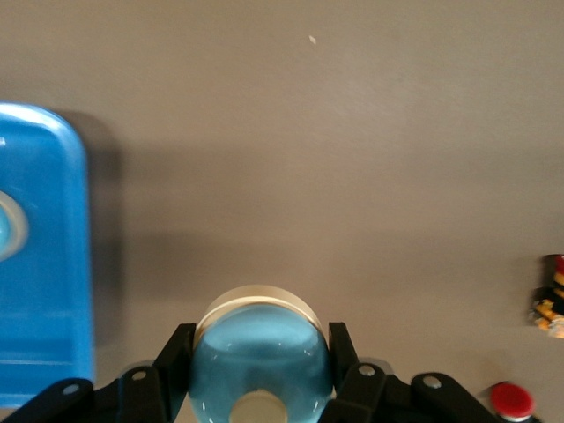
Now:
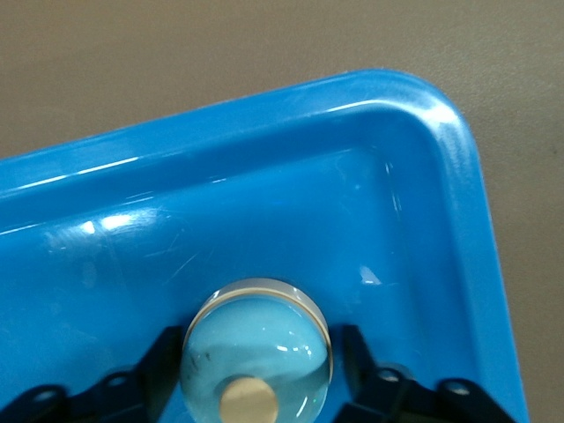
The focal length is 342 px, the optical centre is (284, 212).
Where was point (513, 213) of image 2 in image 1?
[131, 191]
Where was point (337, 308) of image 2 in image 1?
[30, 211]
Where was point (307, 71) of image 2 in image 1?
[35, 85]
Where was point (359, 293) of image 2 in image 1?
[43, 207]
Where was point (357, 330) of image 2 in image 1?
on the gripper
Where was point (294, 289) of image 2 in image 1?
[5, 194]
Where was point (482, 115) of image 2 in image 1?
[125, 138]
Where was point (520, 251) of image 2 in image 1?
[131, 211]
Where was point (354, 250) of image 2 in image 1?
[44, 185]
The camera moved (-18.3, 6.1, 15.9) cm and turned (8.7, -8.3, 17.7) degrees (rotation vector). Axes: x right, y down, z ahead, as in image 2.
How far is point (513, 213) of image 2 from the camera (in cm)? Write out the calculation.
Same point in image 1: (131, 191)
Lens distortion: small
With the camera's turn undone = (131, 191) rotated by (-8.7, 8.3, -17.7) degrees = (194, 280)
Shift in x = 194 − 513 = -319 px
Pixels from centre = 194 − 284 = -90 px
Depth = (focal length × move right − pixels from centre × move ahead) ÷ shift = (342 × (-18.3) − (-90) × 15.9) ÷ (-319) = (-6258.6 − (-1431)) ÷ (-319) = -4827.6 ÷ (-319) = 15.1 cm
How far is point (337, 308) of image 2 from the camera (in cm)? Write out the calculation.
Same point in image 1: (30, 211)
Lens distortion: small
With the camera's turn undone = (30, 211) rotated by (-8.7, 8.3, -17.7) degrees = (112, 326)
Shift in x = 112 − 337 = -225 px
Pixels from centre = 112 − 284 = -172 px
Depth = (focal length × move right − pixels from centre × move ahead) ÷ shift = (342 × (-18.3) − (-172) × 15.9) ÷ (-225) = (-6258.6 − (-2734.8)) ÷ (-225) = -3523.8 ÷ (-225) = 15.7 cm
